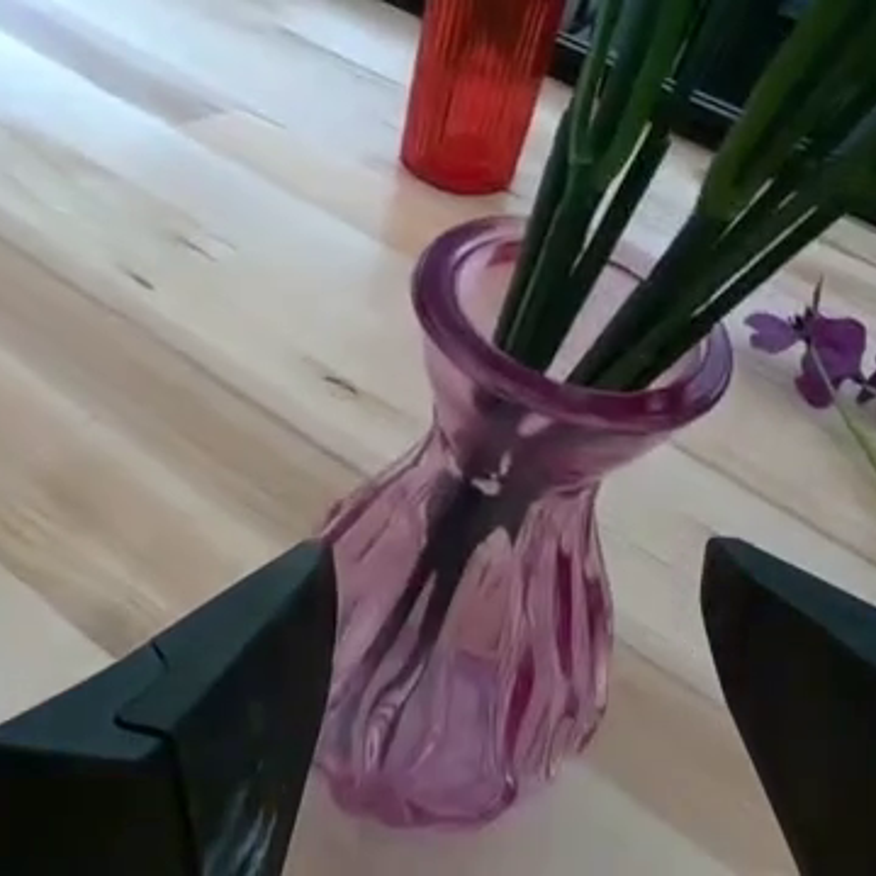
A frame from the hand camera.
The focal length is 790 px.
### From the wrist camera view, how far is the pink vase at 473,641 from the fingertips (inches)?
Distance is 0.6in.

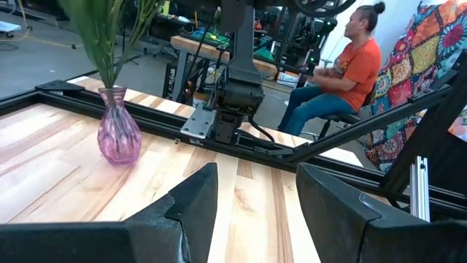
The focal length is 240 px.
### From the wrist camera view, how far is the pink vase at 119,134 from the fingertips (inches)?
Distance is 10.7in.

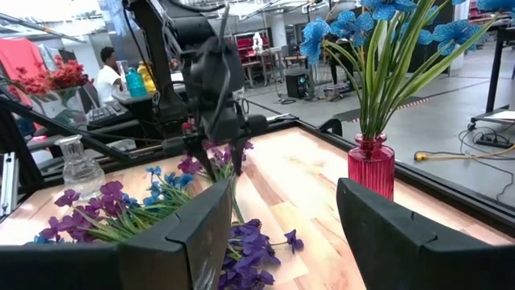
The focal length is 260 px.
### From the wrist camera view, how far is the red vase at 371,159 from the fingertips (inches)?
Distance is 8.4in.

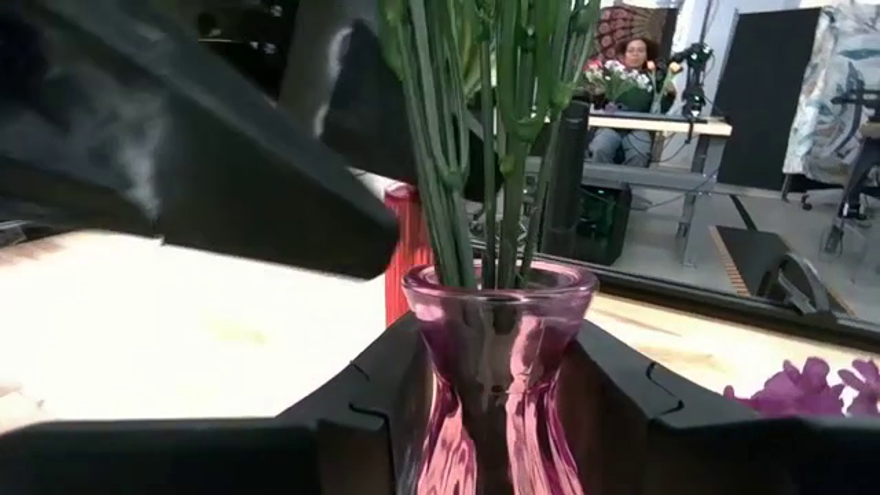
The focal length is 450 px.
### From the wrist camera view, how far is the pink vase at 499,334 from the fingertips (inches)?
Distance is 1.3in.

